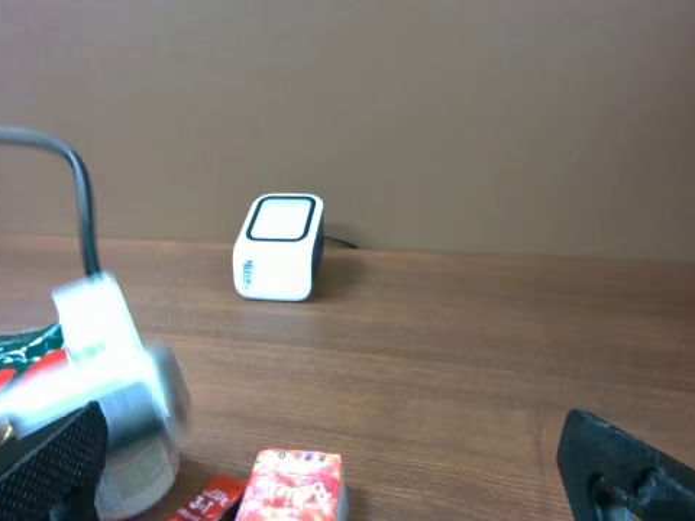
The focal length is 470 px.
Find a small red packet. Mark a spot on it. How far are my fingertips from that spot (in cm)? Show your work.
Where the fingertips would meet: at (332, 431), depth ≈ 9.5 cm
Small red packet: at (297, 491), depth ≈ 26.9 cm
Ahead = object depth − fingertip depth = 26.9 − 9.5 = 17.4 cm
Right of the fingertips ≈ -2.0 cm
Down from the fingertips ≈ 9.9 cm
Distance = √(ahead² + right² + down²) = √(17.4² + (-2.0)² + 9.9²) = 20.1 cm
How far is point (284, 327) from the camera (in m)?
0.473
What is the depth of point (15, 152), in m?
0.690
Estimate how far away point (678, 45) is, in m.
0.475
